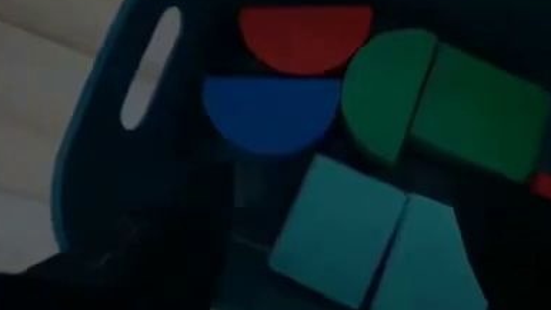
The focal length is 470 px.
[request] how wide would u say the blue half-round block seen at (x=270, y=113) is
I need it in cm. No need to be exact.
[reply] 2
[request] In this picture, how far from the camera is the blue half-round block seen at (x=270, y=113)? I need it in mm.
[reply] 126
